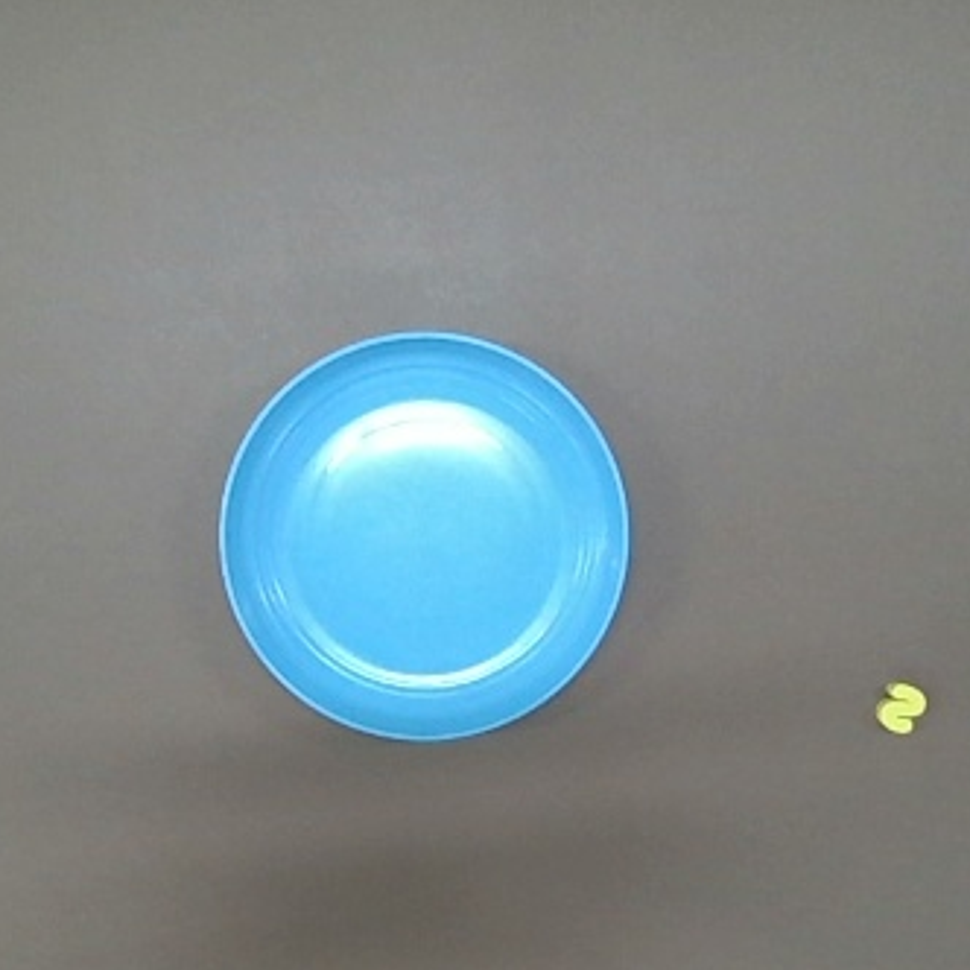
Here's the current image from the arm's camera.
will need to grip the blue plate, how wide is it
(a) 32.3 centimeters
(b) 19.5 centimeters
b
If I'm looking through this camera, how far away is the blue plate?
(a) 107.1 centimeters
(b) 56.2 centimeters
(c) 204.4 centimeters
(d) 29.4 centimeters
b
